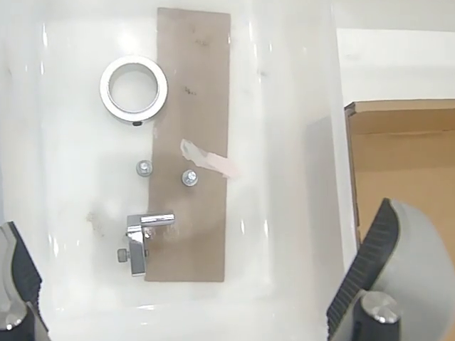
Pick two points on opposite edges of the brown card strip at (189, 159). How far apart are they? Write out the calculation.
True size: about 21.7 cm
Edge pixels: (184, 281), (196, 11)
Size in pixels = sqrt((196 - 184)^2 + (281 - 11)^2) = 270 px
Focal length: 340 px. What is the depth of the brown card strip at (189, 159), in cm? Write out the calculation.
Distance from the camera = focal length * true size / size in pixels = 340 * 21.7 / 270 = 27.3 cm
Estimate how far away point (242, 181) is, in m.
0.28
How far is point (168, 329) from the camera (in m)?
0.26
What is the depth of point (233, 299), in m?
0.27
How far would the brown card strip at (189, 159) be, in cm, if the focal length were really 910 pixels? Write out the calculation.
Distance from the camera = focal length * true size / size in pixels = 910 * 21.7 / 270 = 73.1 cm
